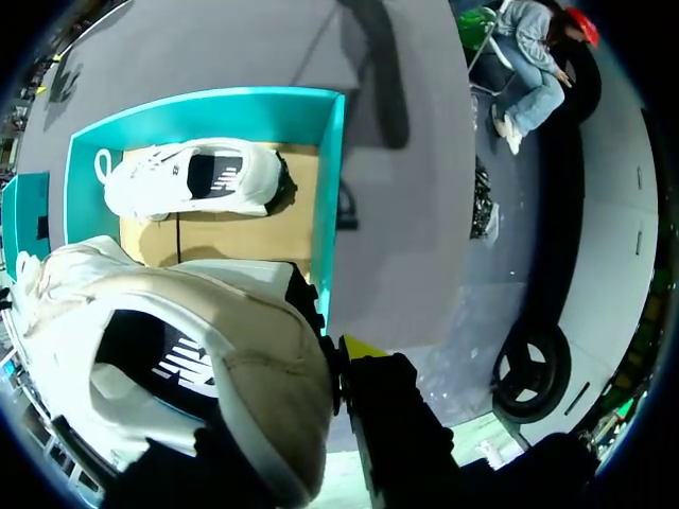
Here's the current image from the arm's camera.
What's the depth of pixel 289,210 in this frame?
approximately 12.1 inches
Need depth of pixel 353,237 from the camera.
approximately 13.2 inches
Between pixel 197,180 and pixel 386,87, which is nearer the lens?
pixel 197,180
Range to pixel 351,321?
approximately 14.4 inches
